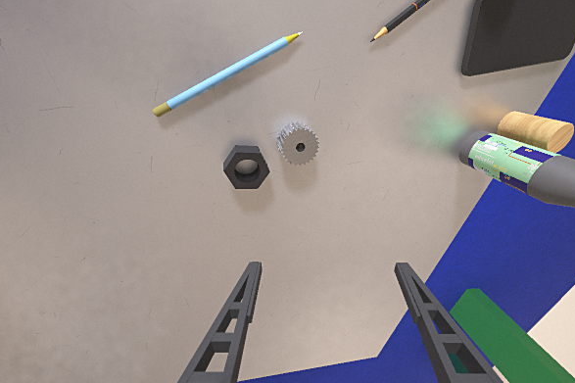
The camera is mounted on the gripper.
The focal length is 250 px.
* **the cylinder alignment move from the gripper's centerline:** Right: 261 millimeters, then up: 1 millimeter
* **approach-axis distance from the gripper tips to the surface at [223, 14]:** 153 millimeters
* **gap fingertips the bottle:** 268 millimeters
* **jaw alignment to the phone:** Right: 223 millimeters, then up: 105 millimeters
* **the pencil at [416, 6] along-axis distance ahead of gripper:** 196 millimeters
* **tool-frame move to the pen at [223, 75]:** Left: 80 millimeters, then up: 67 millimeters, then forward: 144 millimeters
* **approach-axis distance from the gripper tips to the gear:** 145 millimeters
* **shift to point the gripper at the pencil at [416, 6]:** Right: 89 millimeters, then up: 119 millimeters
